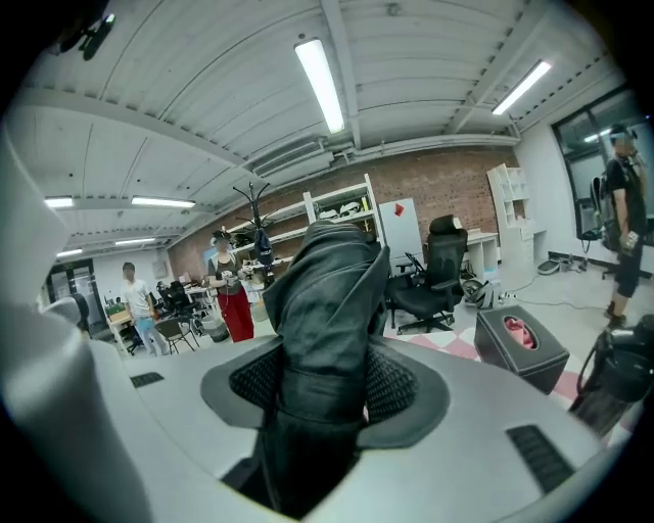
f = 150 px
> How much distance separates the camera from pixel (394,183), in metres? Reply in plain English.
Relative to the camera, pixel (394,183) sits at a depth of 2.685 m.
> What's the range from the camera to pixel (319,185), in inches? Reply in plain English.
The camera is separated from pixel (319,185) by 119.0 in.
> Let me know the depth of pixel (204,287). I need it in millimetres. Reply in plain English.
Along the camera's viewing axis, pixel (204,287) is 3942 mm out.
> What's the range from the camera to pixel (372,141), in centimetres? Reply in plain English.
From the lens, pixel (372,141) is about 259.1 cm away.
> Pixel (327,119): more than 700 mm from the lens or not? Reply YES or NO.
YES.
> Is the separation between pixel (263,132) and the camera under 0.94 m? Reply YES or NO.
NO.
